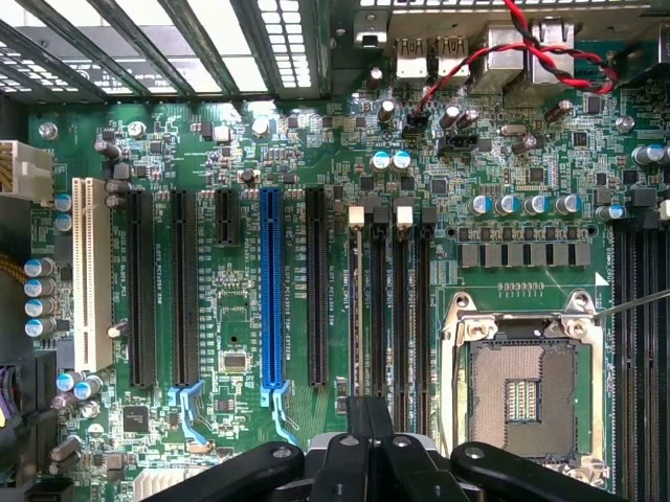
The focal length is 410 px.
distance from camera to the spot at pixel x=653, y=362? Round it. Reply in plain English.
I'd estimate 19 centimeters.
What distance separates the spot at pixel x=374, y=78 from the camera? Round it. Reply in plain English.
Its depth is about 18 centimeters.
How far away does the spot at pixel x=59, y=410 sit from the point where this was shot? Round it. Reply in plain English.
Roughly 19 centimeters from the viewpoint.
